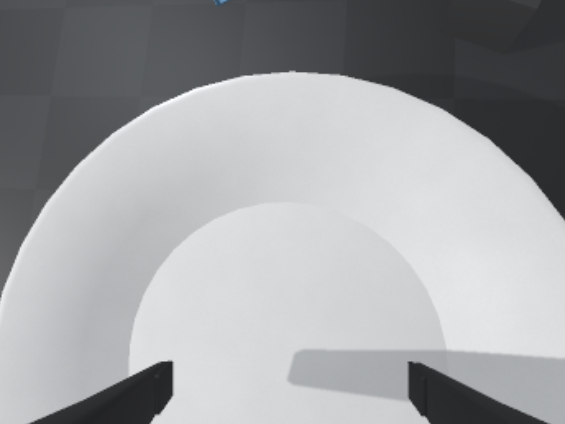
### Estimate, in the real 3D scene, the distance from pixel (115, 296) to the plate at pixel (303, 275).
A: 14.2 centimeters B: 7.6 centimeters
B

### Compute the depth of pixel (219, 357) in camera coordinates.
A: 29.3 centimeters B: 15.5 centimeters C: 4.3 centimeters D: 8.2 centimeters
B

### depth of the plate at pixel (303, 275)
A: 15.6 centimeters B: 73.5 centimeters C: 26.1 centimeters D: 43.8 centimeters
A

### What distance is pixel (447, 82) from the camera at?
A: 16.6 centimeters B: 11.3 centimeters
A

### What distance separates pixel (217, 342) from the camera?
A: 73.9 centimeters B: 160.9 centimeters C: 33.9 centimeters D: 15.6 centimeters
D

